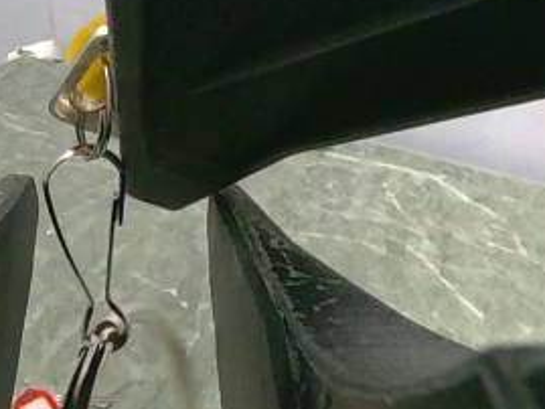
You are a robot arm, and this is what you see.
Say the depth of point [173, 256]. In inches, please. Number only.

22.3

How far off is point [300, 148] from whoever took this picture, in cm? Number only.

12.4

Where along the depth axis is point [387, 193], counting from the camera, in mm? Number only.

659

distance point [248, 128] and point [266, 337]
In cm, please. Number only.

4.9

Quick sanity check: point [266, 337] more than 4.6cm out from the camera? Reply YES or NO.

YES

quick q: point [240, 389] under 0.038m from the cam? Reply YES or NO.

NO

